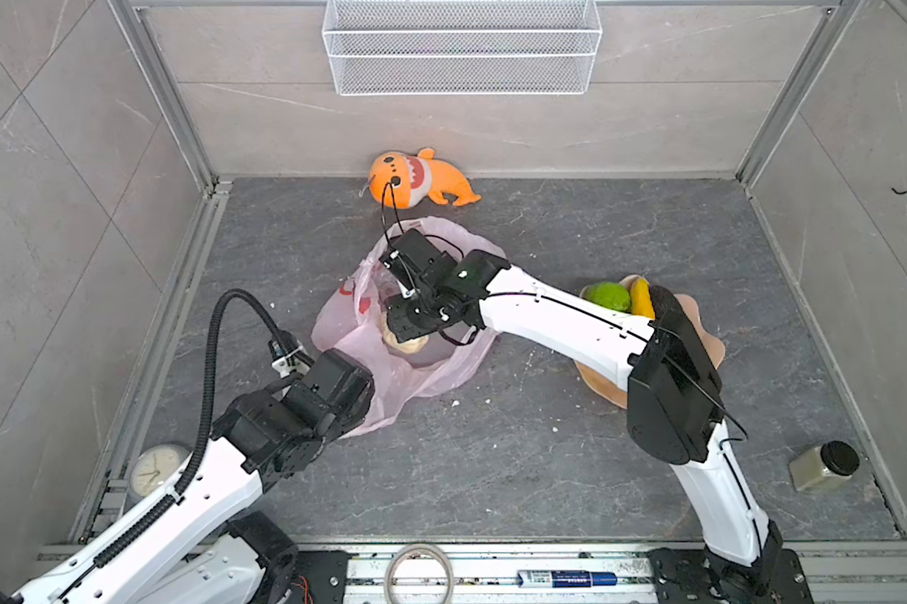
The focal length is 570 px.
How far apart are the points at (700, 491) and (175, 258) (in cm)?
102.9
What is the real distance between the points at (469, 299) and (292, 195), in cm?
70.1
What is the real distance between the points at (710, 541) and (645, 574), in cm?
16.0
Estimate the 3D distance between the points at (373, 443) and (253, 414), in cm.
37.0
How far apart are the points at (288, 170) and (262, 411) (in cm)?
79.3
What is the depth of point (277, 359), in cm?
70.9
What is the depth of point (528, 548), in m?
0.779
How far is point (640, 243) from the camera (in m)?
1.124
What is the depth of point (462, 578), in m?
0.766
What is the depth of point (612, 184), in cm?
122.7
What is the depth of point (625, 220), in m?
1.163
